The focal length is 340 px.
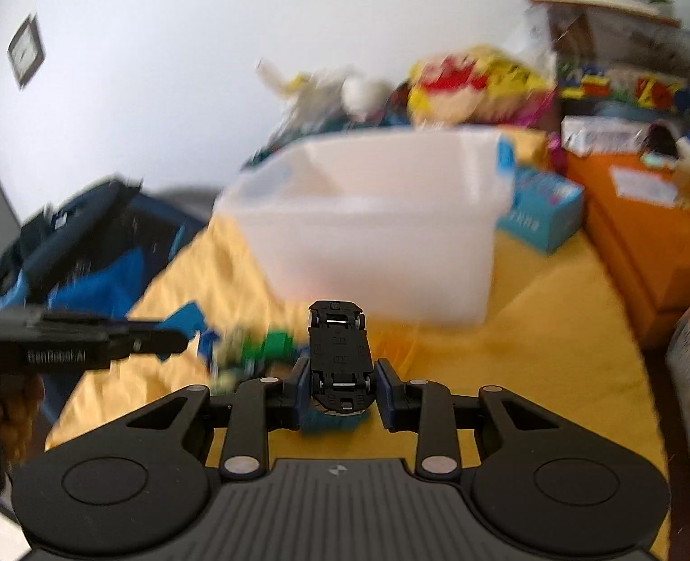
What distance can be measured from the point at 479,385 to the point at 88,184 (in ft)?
5.314

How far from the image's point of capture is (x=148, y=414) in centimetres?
6.9

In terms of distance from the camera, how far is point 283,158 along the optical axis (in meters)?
0.397

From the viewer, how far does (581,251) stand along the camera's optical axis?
0.328 metres

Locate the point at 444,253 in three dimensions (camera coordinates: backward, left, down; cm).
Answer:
(-24.6, -7.5, -2.0)

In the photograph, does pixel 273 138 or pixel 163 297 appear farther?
pixel 273 138

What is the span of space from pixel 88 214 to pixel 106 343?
57.9cm

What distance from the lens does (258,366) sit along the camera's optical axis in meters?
0.297

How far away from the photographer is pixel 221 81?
758mm

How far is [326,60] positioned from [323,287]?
2.063 feet

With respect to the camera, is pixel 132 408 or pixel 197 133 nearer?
pixel 132 408

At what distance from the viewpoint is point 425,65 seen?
49.1cm

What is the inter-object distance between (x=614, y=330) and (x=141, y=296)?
31.32 inches

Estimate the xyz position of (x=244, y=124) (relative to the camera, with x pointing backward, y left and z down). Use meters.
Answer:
(-0.843, 0.283, -0.438)

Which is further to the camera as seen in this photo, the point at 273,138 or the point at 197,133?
the point at 197,133

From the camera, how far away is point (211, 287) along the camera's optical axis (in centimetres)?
43.8

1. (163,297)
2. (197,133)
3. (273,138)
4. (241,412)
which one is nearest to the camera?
(241,412)

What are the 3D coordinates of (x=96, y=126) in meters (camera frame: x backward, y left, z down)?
(-0.911, 0.940, -0.589)

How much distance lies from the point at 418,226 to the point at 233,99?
80.4cm

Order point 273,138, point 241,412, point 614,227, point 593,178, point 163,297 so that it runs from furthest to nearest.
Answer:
point 273,138
point 163,297
point 593,178
point 614,227
point 241,412

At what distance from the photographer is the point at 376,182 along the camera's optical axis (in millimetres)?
410

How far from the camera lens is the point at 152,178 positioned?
104.0 centimetres
